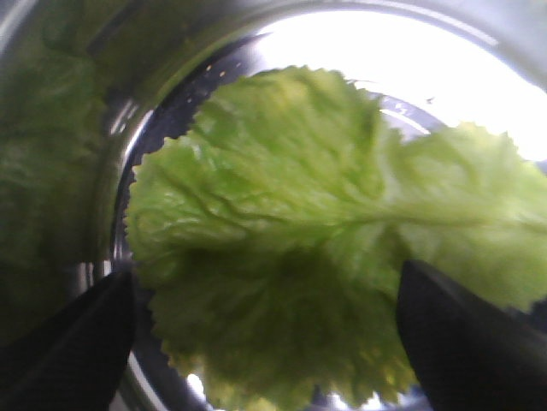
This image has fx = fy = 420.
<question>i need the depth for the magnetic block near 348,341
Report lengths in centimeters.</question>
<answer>no magnetic block in this image</answer>
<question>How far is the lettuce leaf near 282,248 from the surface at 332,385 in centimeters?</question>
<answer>4.3 cm</answer>
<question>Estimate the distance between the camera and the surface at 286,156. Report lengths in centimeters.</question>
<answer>12.2 cm</answer>
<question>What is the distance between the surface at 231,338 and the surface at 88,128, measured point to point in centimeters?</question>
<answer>8.5 cm</answer>
